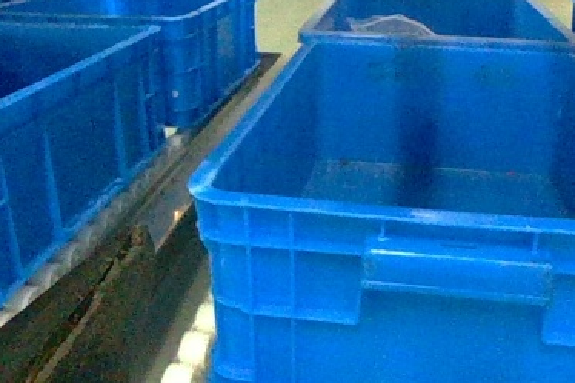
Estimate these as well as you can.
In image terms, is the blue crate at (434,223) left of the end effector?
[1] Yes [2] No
[2]
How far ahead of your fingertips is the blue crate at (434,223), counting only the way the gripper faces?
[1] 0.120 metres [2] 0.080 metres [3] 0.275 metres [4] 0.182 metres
[4]
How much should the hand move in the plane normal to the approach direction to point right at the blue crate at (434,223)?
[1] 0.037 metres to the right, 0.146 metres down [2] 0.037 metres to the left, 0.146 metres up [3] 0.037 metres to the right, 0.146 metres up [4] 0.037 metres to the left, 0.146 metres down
[1]
